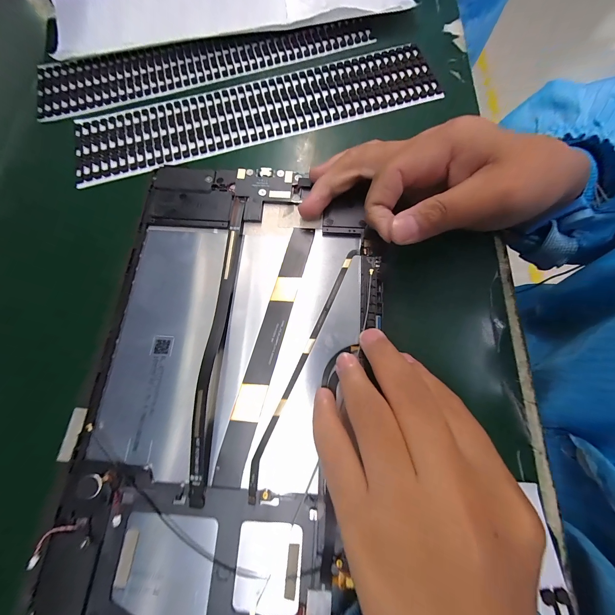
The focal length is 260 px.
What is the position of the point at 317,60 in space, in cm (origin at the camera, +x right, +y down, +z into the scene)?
(0.9, -22.3, 23.8)

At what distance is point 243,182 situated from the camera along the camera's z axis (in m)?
0.17

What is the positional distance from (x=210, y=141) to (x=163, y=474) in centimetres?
23.1

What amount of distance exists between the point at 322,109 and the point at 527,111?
0.474 ft

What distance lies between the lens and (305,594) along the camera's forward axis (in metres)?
0.11

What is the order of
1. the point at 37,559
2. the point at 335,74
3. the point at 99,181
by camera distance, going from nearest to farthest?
the point at 37,559
the point at 99,181
the point at 335,74

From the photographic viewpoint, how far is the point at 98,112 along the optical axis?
22.3 centimetres

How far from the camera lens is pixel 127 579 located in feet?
0.37

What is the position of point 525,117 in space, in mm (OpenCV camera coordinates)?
(142, -124, 172)

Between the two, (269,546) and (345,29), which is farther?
(345,29)

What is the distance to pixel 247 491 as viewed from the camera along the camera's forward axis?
0.12m

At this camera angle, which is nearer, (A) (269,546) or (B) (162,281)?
(A) (269,546)

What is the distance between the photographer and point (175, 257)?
0.521 ft

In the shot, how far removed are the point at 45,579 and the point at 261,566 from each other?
9.2 centimetres

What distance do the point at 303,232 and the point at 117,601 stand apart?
19.5 cm

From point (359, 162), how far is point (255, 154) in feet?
0.34

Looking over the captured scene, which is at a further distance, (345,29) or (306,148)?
(345,29)

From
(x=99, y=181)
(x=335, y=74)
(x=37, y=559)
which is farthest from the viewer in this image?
(x=335, y=74)

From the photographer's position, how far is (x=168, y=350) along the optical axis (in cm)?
14.3

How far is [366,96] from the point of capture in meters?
0.22

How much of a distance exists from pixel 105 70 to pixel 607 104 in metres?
0.38

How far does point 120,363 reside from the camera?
5.54 inches

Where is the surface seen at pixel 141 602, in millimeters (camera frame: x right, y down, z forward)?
(-70, 125, 112)
